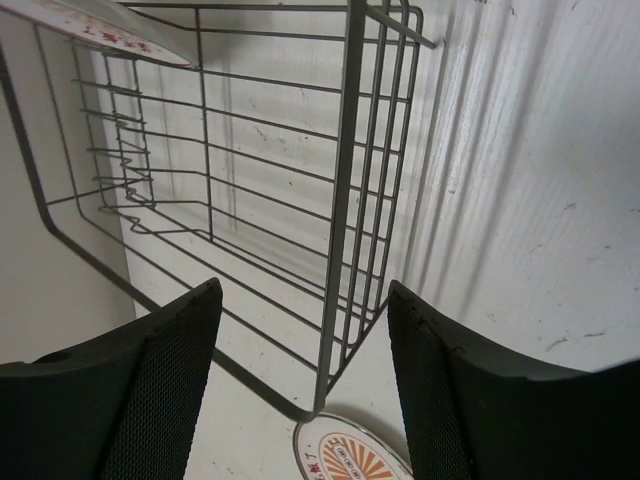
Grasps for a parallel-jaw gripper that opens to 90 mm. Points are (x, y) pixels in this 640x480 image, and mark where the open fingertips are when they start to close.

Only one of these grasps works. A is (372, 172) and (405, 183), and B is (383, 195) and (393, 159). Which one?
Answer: A

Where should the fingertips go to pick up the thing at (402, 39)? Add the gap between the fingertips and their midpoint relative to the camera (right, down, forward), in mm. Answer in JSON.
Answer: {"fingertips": [[371, 173], [405, 184]], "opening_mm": 27, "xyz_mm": [46, -46, 268]}

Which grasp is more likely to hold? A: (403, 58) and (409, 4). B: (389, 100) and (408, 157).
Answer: A

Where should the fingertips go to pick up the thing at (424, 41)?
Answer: [[398, 8], [416, 63]]

